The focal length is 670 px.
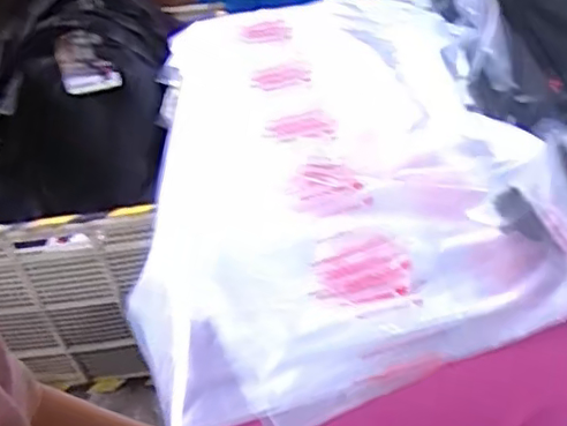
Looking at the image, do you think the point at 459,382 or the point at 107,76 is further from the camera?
the point at 107,76

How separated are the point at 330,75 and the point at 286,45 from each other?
12.6cm

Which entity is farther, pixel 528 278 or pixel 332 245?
pixel 332 245

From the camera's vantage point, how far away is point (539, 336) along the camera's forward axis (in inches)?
30.75

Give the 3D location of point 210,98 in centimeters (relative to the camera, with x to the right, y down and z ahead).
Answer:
(-14.6, -22.9, 141.7)

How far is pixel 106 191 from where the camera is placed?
5.330 ft

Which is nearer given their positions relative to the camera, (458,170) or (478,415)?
(478,415)

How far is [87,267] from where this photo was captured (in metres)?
1.405

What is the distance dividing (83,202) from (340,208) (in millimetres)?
843

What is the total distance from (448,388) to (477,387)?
34mm

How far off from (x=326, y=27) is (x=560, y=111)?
486 mm

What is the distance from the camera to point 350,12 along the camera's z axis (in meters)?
1.326

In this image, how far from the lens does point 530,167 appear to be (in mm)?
906

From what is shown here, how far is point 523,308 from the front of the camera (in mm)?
829

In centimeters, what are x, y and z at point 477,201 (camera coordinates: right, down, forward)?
(27.9, -1.7, 94.3)

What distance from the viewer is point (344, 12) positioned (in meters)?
1.330

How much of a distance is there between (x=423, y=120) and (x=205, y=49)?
502 millimetres

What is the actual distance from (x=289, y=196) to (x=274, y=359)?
271mm

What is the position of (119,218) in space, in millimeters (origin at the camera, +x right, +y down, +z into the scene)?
(-309, 14, 1312)

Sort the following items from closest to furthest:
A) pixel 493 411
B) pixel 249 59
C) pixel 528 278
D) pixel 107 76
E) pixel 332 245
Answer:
1. pixel 493 411
2. pixel 528 278
3. pixel 332 245
4. pixel 249 59
5. pixel 107 76

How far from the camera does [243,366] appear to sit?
2.621 feet

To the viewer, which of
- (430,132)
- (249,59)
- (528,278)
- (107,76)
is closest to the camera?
(528,278)

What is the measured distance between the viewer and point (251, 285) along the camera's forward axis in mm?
880
